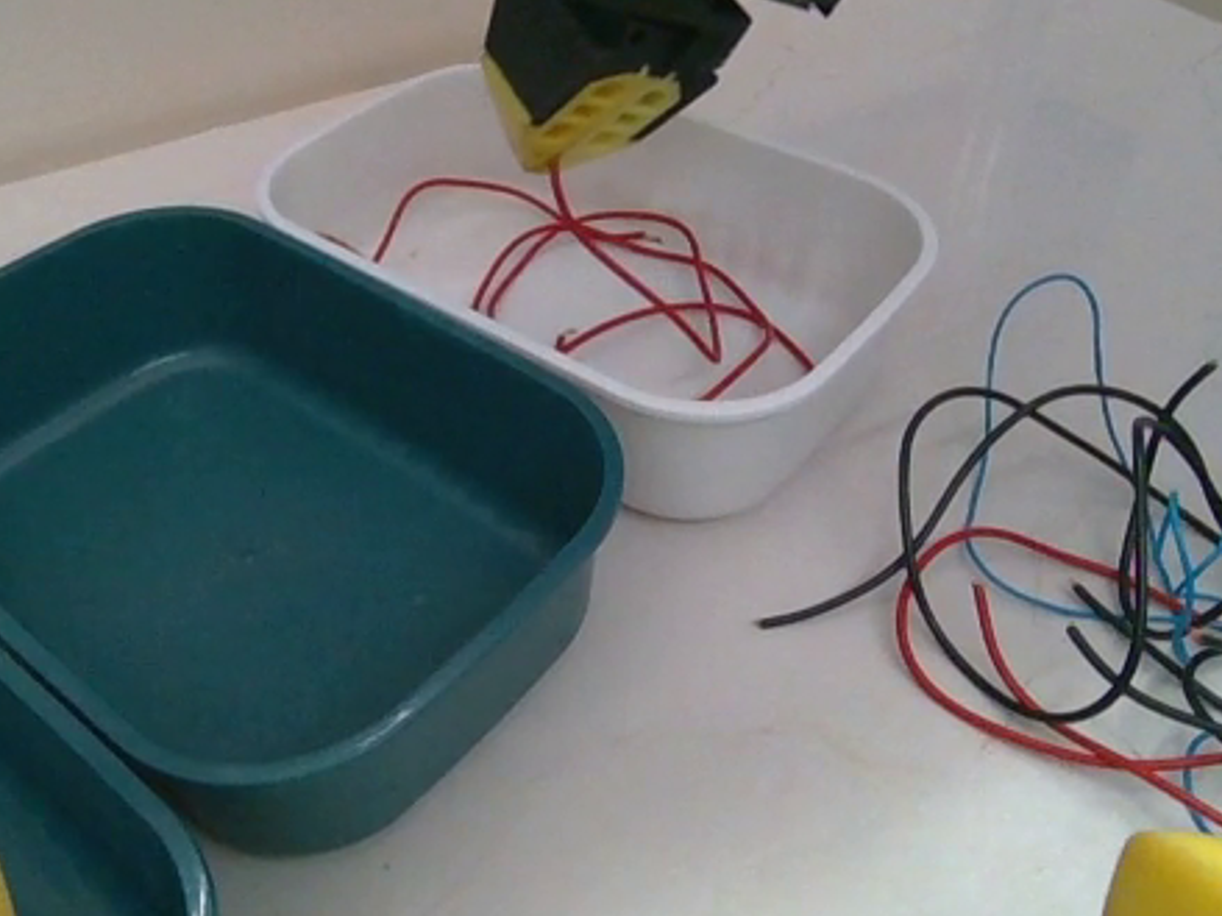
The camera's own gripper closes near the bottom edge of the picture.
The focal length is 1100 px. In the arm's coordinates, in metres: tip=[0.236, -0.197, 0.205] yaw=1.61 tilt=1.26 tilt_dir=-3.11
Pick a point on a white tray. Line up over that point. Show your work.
White tray: at (814, 419)
Spot straight below the gripper: below the picture
Gap right in the picture ≈ 0.088 m
Gap up in the picture ≈ 0.234 m
Picture right, in the arm's axes = (cos(yaw), sin(yaw)) = (cos(1.61), sin(1.61)) = (-0.039, 0.999)
Picture up, in the arm's axes = (-sin(yaw), cos(yaw)) = (-0.999, -0.039)
Move = gap right × picture right + gap up × picture up = 0.088 × (-0.039, 0.999) + 0.234 × (-0.999, -0.039) = (-0.237, 0.079) m
New position = tip + move = (0.236, -0.197) + (-0.237, 0.079) = (-0.001, -0.118) m
Distance to move = √((-0.237)² + 0.079²) = 0.250 m
Already lined up (within 0.02 m)? 0.250 ≥ 0.02, so no
